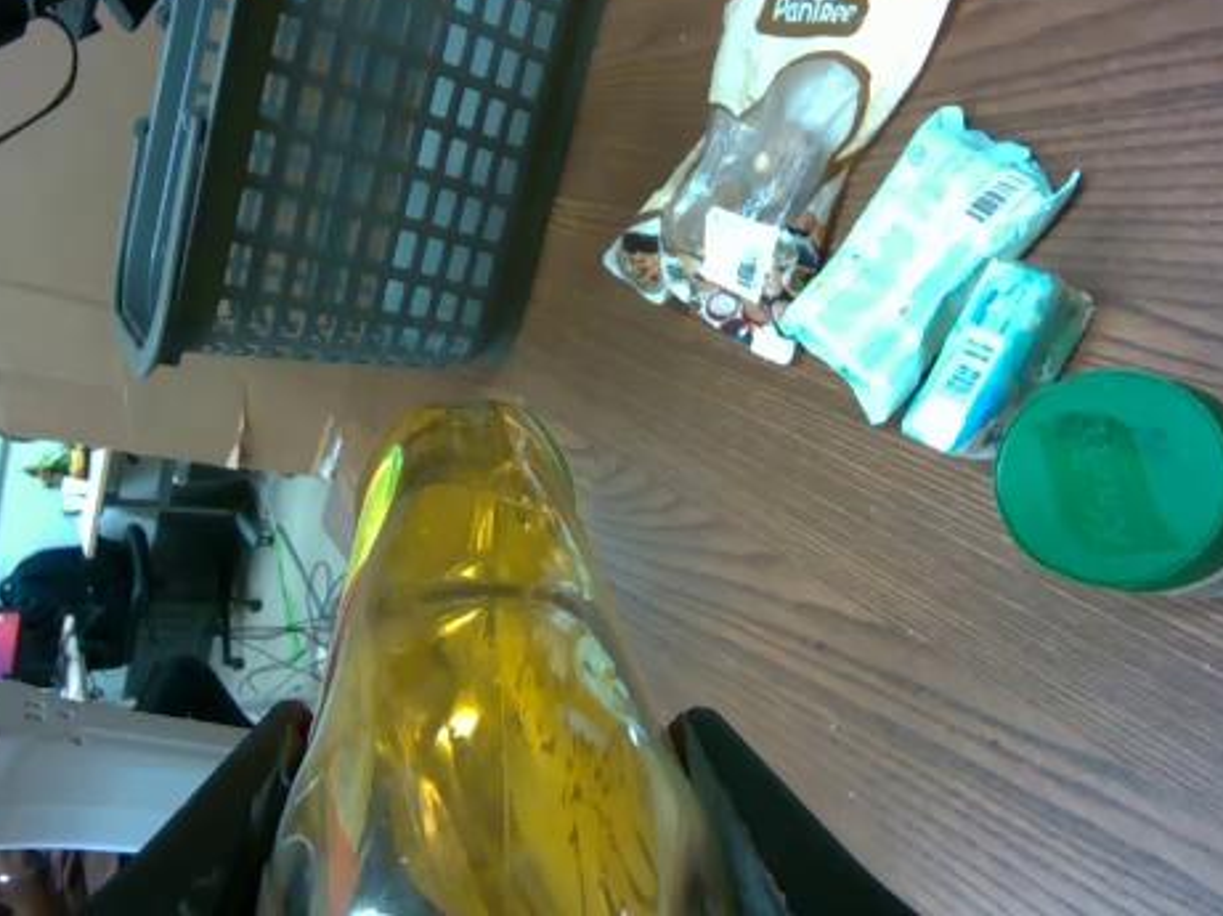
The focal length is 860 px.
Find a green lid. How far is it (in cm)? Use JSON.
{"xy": [1128, 455], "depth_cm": 24.8}
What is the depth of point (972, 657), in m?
0.36
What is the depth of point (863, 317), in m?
0.40
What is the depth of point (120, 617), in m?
3.05
